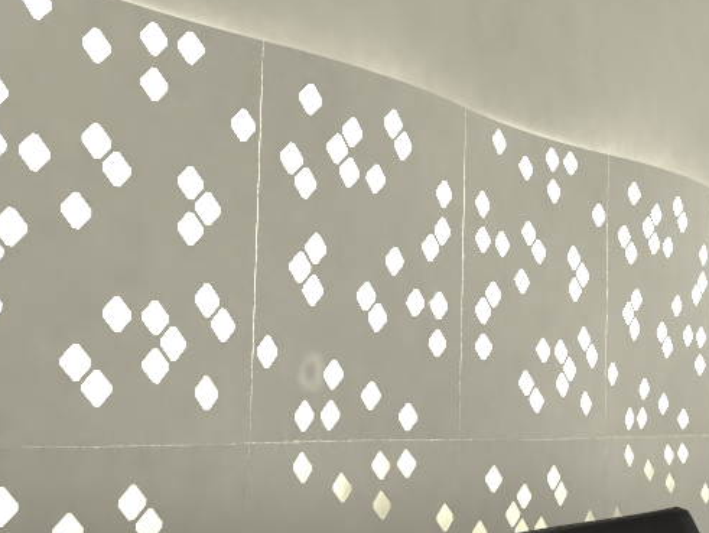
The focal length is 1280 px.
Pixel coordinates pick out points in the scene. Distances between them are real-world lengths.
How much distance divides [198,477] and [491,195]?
3.25 ft

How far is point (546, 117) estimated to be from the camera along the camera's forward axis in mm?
2923

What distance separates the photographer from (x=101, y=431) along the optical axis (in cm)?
176

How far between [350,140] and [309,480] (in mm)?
626

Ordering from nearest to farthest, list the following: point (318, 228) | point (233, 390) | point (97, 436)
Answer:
point (97, 436) < point (233, 390) < point (318, 228)

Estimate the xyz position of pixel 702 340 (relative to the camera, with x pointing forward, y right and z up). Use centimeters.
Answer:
(354, 94, -20)

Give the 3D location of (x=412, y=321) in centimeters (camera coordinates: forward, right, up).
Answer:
(239, 11, -10)

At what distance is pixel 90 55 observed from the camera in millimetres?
1873

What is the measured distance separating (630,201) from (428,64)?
2.50 feet

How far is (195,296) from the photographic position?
2.03 metres

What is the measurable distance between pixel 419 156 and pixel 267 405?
1.98ft

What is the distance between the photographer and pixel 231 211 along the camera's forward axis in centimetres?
201

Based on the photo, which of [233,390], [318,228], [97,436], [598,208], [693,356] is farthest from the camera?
[693,356]

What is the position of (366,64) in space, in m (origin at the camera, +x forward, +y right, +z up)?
(2.40, 0.02, 0.38)

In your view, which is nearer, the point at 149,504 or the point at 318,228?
the point at 149,504

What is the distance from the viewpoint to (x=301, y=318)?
2141mm

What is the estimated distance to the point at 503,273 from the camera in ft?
8.66

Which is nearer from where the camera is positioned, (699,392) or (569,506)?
(569,506)

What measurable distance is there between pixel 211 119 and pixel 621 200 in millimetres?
1355

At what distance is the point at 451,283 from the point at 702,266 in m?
1.16

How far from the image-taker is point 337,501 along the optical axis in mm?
2213

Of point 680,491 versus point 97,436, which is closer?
point 97,436

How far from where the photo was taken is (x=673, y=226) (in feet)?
10.7
